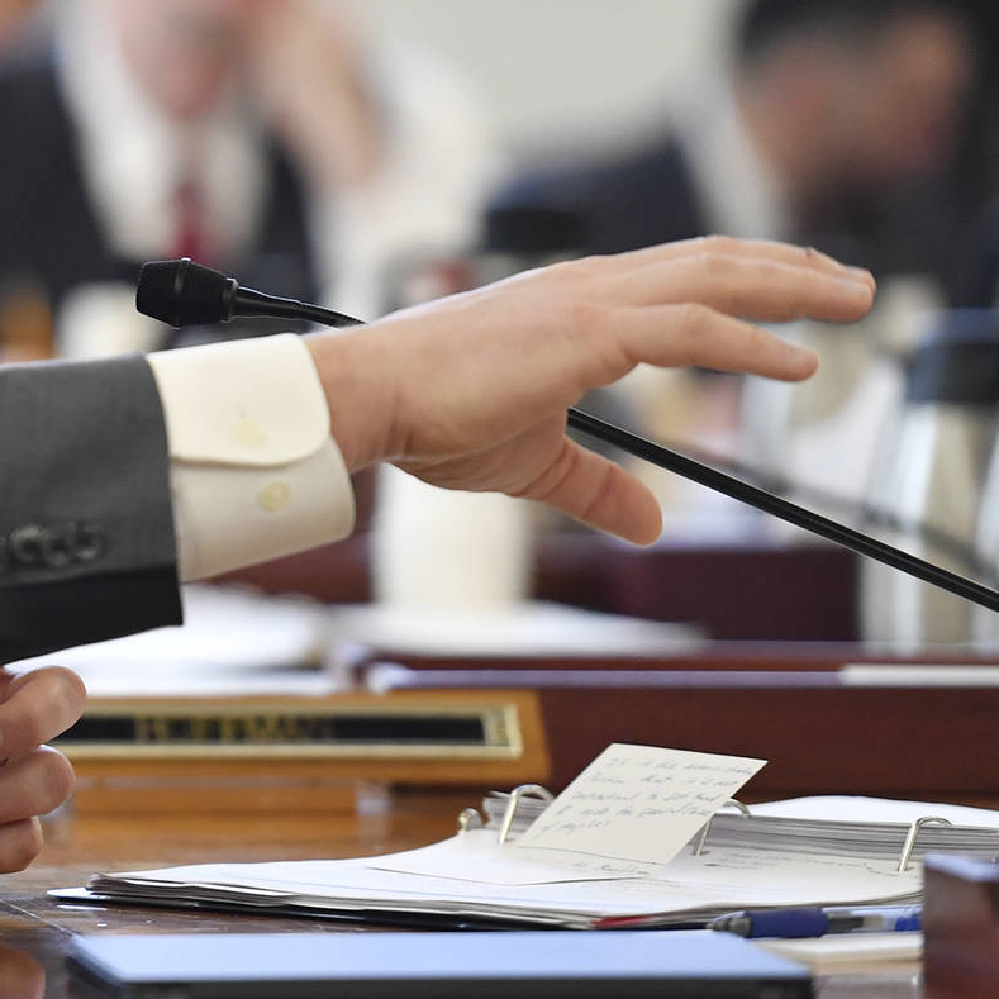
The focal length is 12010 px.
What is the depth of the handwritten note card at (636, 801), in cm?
423.7
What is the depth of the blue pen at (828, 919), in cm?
411.0
